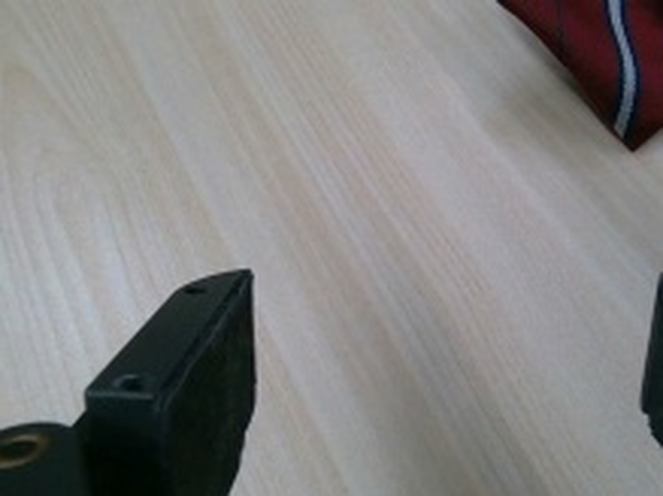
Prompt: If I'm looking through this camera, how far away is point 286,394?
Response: 17.3 cm.

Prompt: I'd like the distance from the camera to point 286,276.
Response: 18.5 cm.

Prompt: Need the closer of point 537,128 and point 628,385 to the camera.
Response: Point 628,385.

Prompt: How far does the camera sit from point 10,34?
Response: 23.5 cm.

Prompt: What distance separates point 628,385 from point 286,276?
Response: 9.4 cm.

